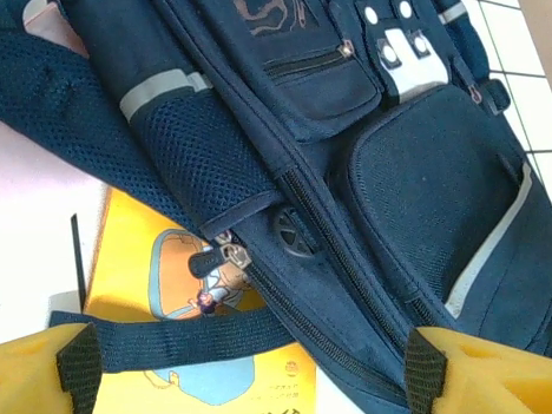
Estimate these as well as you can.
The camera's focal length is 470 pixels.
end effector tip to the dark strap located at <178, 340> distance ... 17.8 centimetres
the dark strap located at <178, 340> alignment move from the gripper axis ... left by 3.9 centimetres / down by 12.3 centimetres
